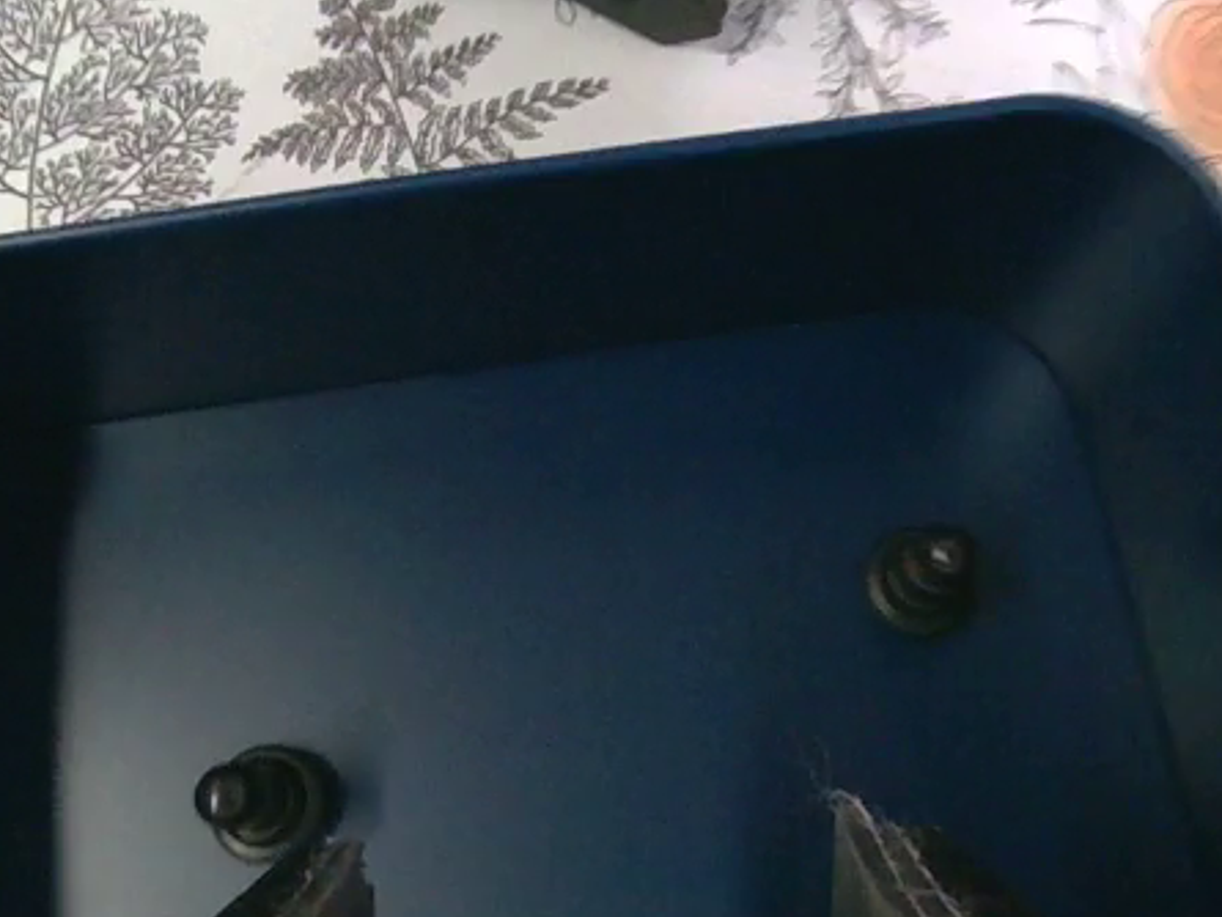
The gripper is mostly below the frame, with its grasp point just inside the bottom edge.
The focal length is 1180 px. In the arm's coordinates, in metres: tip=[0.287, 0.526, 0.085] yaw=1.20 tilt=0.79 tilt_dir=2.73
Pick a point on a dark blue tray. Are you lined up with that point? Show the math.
Dark blue tray: at (394, 473)
Going straight down, the gripper lands at: (620, 906)
Error right in the image ≈ -0.034 m
Error up in the image ≈ 0.062 m
Image right, in the arm's axes = (cos(yaw), sin(yaw)) = (cos(1.20), sin(1.20)) = (0.362, 0.932)
Image up, in the arm's axes = (-sin(yaw), cos(yaw)) = (-0.932, 0.362)
Move = error right × image right + error up × image up = -0.034 × (0.362, 0.932) + 0.062 × (-0.932, 0.362) = (-0.070, -0.009) m
Goal = tip + move = (0.287, 0.526) + (-0.070, -0.009) = (0.217, 0.517) m
Distance to move = √((-0.070)² + (-0.009)²) = 0.071 m
Lined up (within 0.02 m)? 0.071 ≥ 0.02, so no
